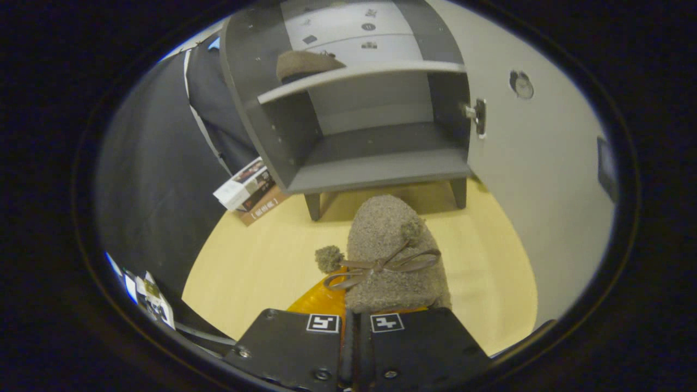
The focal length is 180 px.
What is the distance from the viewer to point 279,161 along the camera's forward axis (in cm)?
15.1

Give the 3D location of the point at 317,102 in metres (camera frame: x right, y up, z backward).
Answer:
(-0.055, 0.175, -0.227)

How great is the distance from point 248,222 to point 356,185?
6.64 inches

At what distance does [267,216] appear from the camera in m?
0.22

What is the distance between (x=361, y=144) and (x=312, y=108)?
112 millimetres

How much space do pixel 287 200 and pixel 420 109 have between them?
0.814 feet

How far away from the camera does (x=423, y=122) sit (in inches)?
9.00

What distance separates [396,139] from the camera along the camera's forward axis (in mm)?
191

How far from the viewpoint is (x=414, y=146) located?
0.17m

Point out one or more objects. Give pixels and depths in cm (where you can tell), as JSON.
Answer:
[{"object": "pale wooden floor", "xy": [261, 261], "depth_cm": 16.3}, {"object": "brown card", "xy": [263, 208], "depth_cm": 22.1}, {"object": "grey shoe cabinet", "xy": [375, 163], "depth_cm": 15.7}, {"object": "fuzzy grey-brown slipper", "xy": [389, 256]}]

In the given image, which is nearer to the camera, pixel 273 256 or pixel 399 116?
pixel 273 256

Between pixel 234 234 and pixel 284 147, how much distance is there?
0.16 m

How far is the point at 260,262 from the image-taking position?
16.1cm

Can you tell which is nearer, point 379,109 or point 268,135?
point 268,135

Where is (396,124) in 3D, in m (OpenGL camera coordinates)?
(0.064, 0.135, -0.239)

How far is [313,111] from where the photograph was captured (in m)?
0.23

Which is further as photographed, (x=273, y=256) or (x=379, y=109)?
(x=379, y=109)

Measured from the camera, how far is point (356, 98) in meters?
0.22
